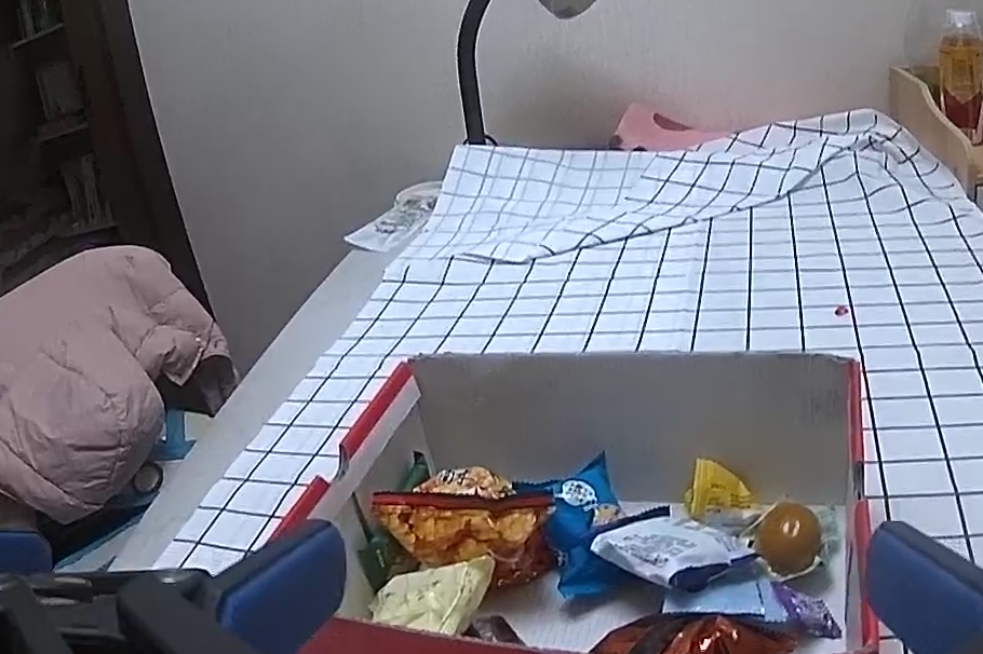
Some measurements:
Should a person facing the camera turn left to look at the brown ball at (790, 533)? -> Yes.
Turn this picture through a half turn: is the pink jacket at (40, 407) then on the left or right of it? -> Right.
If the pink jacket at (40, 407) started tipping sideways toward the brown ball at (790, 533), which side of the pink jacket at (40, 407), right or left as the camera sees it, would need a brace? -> Right.
